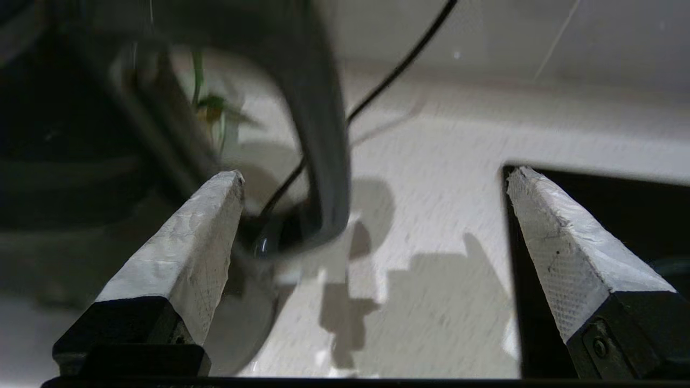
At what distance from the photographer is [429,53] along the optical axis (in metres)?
0.328

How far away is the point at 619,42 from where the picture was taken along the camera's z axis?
11.74 inches

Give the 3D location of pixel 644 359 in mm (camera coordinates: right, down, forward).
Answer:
(52, 28, 61)

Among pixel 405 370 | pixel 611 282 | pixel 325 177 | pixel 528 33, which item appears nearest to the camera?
pixel 611 282

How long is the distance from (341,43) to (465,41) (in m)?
0.114

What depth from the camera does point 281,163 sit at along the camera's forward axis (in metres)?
0.332

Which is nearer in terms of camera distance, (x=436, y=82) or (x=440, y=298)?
(x=440, y=298)

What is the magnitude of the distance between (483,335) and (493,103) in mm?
226

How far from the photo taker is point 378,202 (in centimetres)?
31.2

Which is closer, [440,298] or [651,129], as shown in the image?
[440,298]

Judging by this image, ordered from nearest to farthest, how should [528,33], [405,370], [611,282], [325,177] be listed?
[611,282] → [325,177] → [405,370] → [528,33]

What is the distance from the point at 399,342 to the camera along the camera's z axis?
25.0 centimetres

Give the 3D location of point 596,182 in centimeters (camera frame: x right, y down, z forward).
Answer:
(23.1, -1.5, 32.3)

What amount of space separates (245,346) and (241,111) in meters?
0.226

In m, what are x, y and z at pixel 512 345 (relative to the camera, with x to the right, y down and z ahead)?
(0.118, 0.104, 0.249)

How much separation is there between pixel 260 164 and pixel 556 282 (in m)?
0.283

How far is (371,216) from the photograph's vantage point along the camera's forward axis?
0.304 metres

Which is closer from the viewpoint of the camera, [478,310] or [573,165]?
[478,310]

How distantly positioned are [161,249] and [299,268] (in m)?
0.201

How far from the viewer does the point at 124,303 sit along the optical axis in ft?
0.224

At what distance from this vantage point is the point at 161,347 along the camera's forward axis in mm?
62

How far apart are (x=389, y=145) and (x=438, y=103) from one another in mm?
71

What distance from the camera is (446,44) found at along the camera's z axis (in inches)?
12.52
